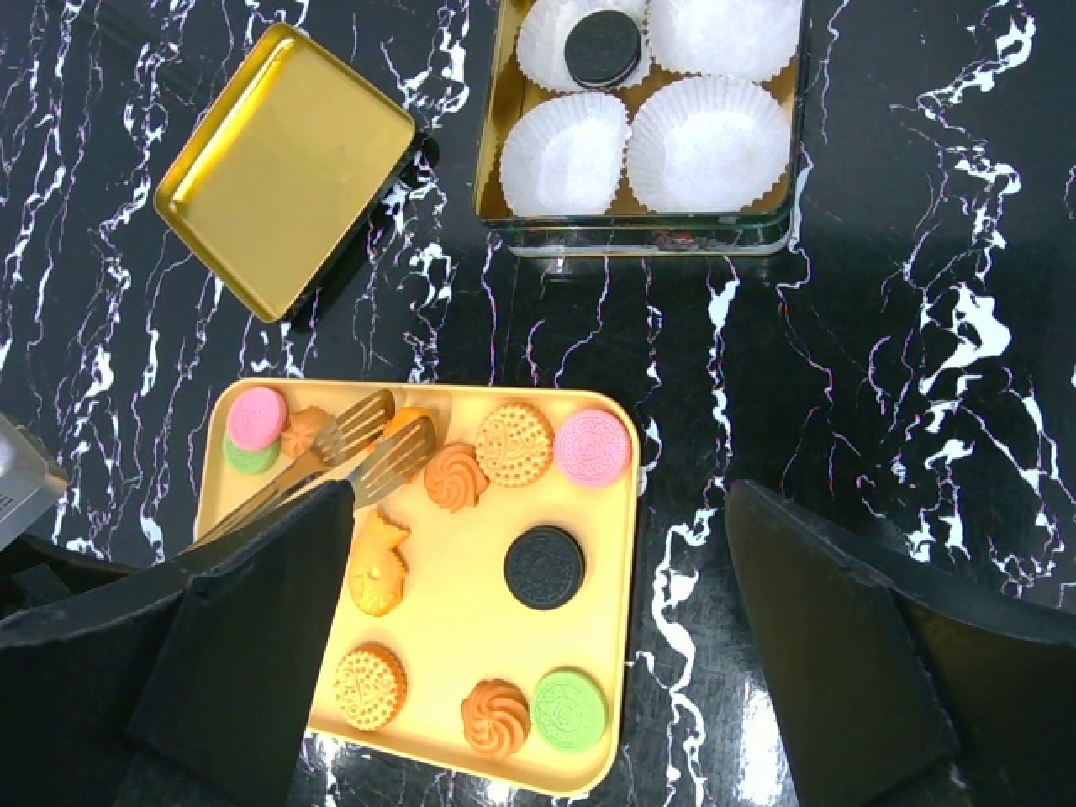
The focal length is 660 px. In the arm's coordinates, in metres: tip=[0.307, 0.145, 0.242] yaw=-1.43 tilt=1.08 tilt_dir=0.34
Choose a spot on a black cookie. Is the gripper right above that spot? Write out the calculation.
Black cookie: pixel (597, 47)
Where the gripper would land: (687, 514)
Error right in the image ~ -0.036 m
Error up in the image ~ 0.275 m
Image right, in the arm's axes = (cos(yaw), sin(yaw)) = (cos(-1.43), sin(-1.43)) = (0.140, -0.990)
Image up, in the arm's axes = (-sin(yaw), cos(yaw)) = (0.990, 0.140)
Move = error right * image right + error up * image up = -0.036 * (0.140, -0.990) + 0.275 * (0.990, 0.140) = (0.267, 0.074) m
New position = tip + move = (0.307, 0.145) + (0.267, 0.074) = (0.574, 0.219) m
Distance to move = sqrt(0.267**2 + 0.074**2) = 0.277 m
Lined up (within 0.02 m)? 0.277 >= 0.02, so no
